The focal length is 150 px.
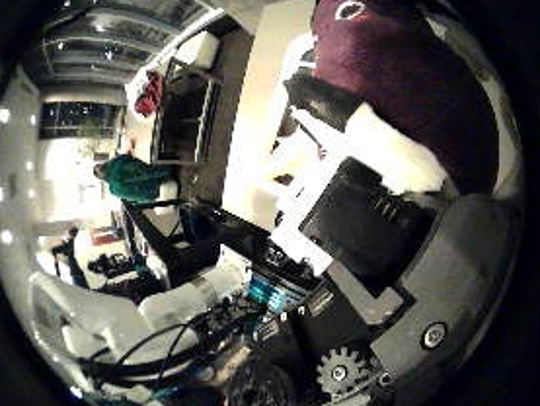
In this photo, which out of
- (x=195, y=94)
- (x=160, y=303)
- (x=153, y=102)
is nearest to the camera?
(x=160, y=303)

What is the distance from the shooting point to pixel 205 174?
5.149 ft

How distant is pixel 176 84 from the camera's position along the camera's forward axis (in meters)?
1.657

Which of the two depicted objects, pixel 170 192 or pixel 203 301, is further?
pixel 170 192

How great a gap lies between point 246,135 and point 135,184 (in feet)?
5.311

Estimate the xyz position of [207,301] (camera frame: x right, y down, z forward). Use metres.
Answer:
(-0.161, 0.271, 0.335)

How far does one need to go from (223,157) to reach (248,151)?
3.526 ft

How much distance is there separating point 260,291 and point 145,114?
5.246ft

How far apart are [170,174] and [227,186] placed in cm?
178.3

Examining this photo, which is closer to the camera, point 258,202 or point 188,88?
point 258,202

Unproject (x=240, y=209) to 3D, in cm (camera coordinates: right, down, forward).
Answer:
(-10.4, 2.5, 51.7)

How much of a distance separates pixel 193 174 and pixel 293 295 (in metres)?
1.750

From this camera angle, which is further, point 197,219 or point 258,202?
point 197,219

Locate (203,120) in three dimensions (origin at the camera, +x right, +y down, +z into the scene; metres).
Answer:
(-0.650, -0.821, 1.229)

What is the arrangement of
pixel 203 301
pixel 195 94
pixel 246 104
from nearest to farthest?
pixel 203 301 < pixel 246 104 < pixel 195 94

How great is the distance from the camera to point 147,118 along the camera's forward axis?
92.8cm

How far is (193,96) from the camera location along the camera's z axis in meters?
1.470

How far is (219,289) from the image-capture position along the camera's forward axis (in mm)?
377

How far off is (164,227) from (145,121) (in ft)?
6.123

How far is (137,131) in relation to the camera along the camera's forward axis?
1095mm

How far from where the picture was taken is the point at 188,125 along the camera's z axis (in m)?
1.607

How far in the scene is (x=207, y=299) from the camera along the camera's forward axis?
0.337 meters

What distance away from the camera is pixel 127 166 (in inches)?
44.40
